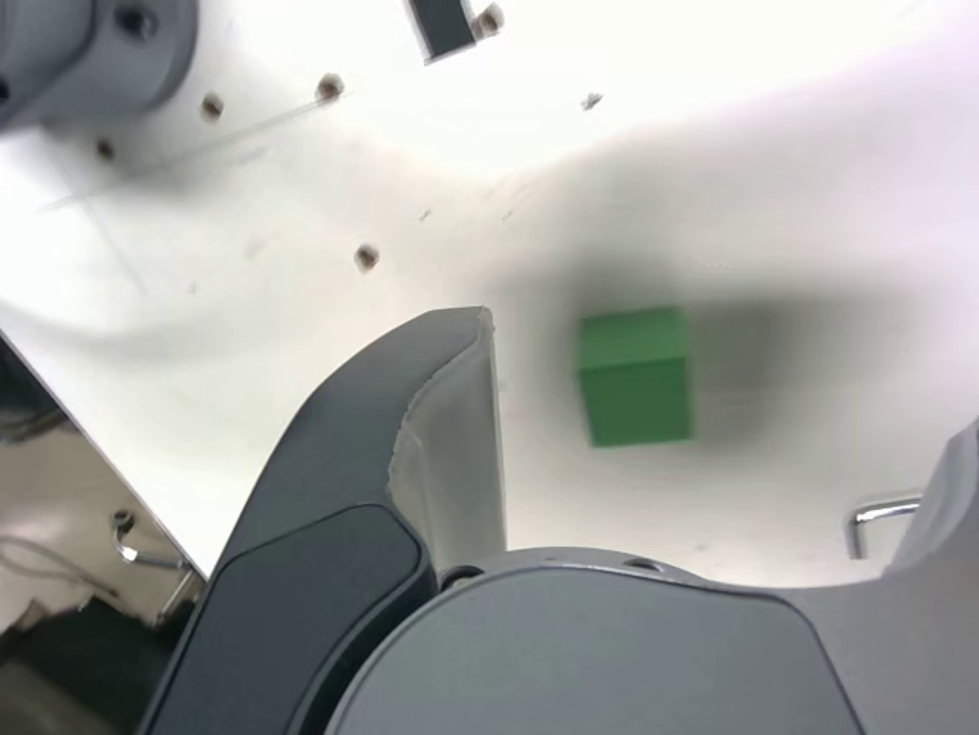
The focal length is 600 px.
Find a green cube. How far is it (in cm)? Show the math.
Pixel: (630, 352)
Opposite edges: (628, 314), (640, 442)
Size in pixels = sqrt((640 - 628)^2 + (442 - 314)^2) = 129 px
Actual size: about 5.2 cm
Distance from the camera = focal length * actual size / size in pixels = 600 * 5.2 / 129 = 24.2 cm
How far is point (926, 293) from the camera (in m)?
0.220
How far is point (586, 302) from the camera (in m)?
0.249
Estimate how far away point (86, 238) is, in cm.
27.8
